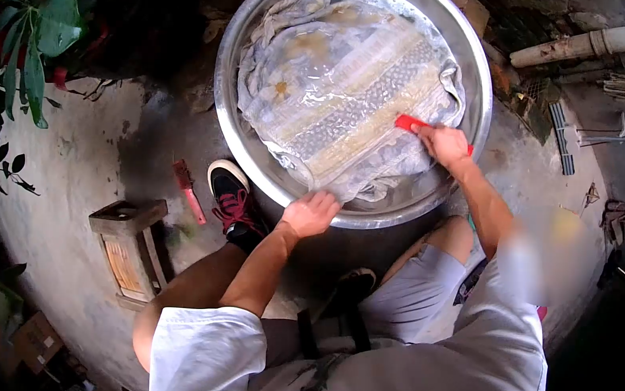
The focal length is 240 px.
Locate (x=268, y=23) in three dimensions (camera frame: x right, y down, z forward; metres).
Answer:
(-0.104, -0.390, 0.449)

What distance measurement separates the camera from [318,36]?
0.512m

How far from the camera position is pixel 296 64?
506 millimetres

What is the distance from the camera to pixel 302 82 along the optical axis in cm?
52.6

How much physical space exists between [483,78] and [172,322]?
2.606ft

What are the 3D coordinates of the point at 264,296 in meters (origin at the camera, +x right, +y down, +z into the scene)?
(-0.071, 0.150, 0.334)

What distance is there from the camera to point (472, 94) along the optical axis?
497 mm

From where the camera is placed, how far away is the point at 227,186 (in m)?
0.601

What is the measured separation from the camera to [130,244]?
0.550 meters

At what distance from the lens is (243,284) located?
1.065 feet

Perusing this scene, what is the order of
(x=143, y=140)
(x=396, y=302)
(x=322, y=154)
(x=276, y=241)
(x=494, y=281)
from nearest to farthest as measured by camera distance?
1. (x=494, y=281)
2. (x=276, y=241)
3. (x=396, y=302)
4. (x=322, y=154)
5. (x=143, y=140)

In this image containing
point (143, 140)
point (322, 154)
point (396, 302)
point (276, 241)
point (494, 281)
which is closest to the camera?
point (494, 281)

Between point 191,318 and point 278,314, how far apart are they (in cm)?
61.8

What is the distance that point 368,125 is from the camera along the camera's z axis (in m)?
0.559

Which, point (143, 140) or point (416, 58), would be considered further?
point (143, 140)

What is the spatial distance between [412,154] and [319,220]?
0.959 feet

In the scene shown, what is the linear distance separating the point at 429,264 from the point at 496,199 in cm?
23.9

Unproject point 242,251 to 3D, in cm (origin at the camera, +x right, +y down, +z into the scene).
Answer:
(-16.3, 13.3, 54.6)

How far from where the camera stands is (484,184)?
0.364m

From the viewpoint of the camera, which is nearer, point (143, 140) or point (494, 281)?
point (494, 281)

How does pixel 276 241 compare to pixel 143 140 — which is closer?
pixel 276 241

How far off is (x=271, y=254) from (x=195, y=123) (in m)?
0.487

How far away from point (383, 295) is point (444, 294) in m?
0.159
